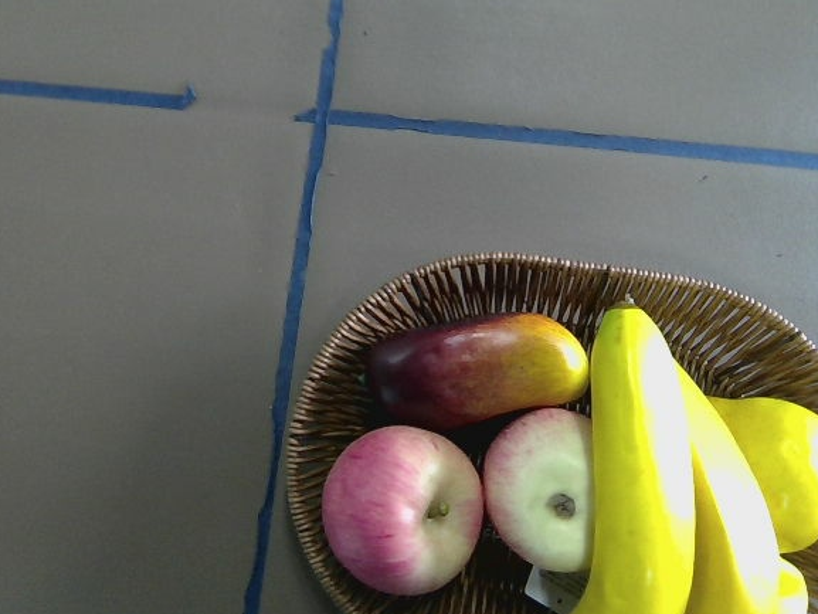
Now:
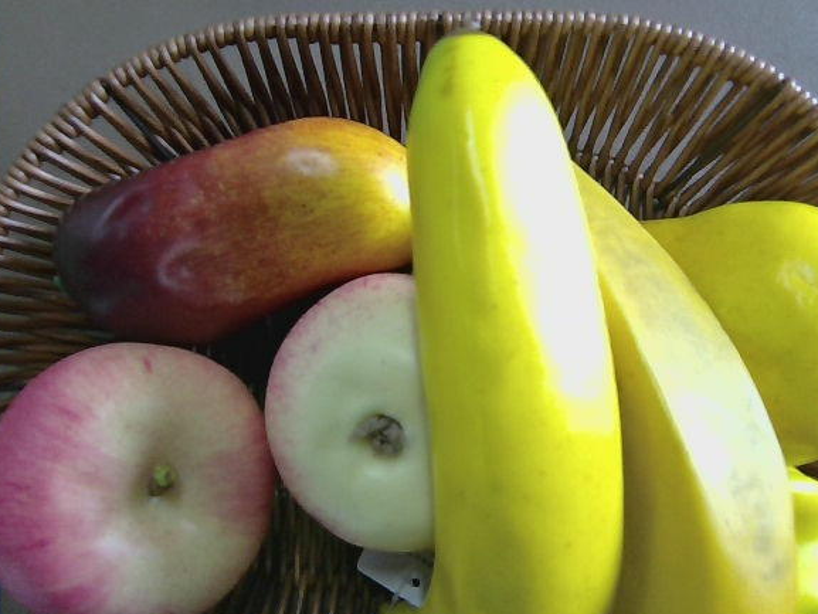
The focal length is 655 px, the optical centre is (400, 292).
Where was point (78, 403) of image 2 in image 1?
[408, 464]
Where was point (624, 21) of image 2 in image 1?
[711, 286]
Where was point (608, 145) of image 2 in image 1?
[689, 342]
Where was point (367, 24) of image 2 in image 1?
[565, 266]
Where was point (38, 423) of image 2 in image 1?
[386, 471]
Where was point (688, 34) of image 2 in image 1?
[746, 298]
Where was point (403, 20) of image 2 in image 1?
[586, 266]
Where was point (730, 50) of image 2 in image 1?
[769, 311]
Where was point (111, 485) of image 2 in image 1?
[420, 510]
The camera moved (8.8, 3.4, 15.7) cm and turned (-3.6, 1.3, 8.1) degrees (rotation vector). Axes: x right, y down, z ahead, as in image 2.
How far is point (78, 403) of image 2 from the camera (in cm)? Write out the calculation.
Match in image 1: (408, 464)
Lens distortion: small
Without the rotation = (408, 464) rotated by (3.6, -1.3, -8.1) degrees = (414, 419)
Shift in x = 414 − 78 = 336 px
Pixels from centre = 414 − 400 = 14 px
Depth = (focal length × move right − pixels from centre × move ahead) / shift = (655 × 8.8 − 14 × 15.7) / 336 = (5764 − 219.8) / 336 = 5544.2 / 336 = 16.5 cm
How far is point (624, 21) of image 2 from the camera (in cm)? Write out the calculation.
Match in image 1: (711, 286)
Lens distortion: small
Without the rotation = (711, 286) rotated by (3.6, -1.3, -8.1) degrees = (688, 203)
Shift in y = 203 − 21 = 182 px
Pixels from centre = 203 − 292 = -89 px
Depth = (focal length × move down − pixels from centre × move ahead) / shift = (655 × 3.4 − (-89) × 15.7) / 182 = (2227 − (-1397.3)) / 182 = 3624.3 / 182 = 19.9 cm
